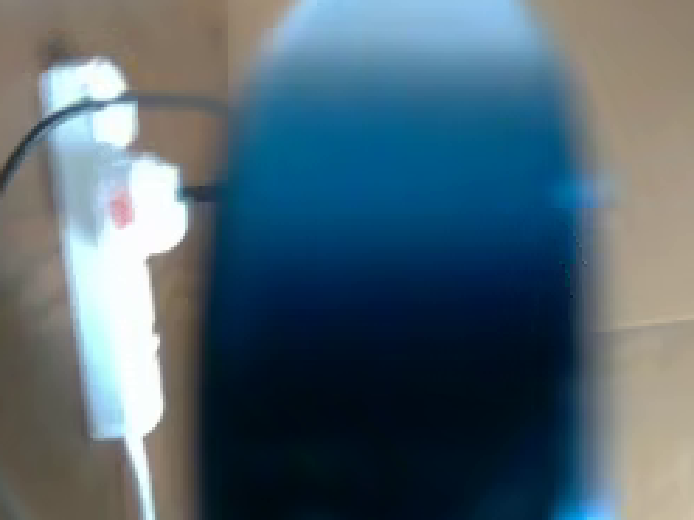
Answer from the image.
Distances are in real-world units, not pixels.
direct distance the spot at (144, 245)–the spot at (82, 512): 15.0 centimetres
farther from camera (the spot at (228, 68) vs the spot at (144, 245)): the spot at (228, 68)
est. distance the spot at (228, 68) to the spot at (63, 262): 49.6 centimetres
